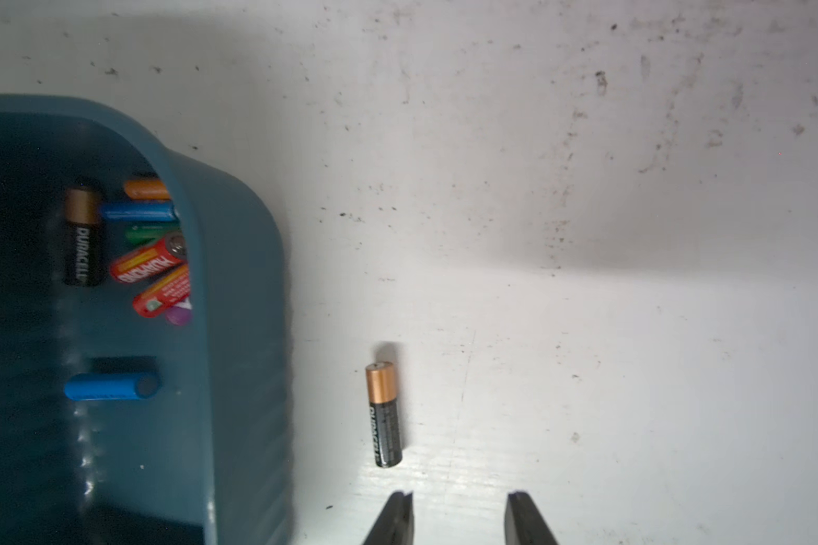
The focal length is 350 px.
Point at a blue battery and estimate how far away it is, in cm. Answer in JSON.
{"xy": [123, 386], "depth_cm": 18.7}
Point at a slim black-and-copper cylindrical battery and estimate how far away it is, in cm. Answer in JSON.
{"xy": [381, 377], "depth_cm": 16.7}
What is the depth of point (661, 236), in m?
0.152
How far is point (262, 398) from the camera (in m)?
0.157
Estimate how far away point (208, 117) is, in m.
0.173
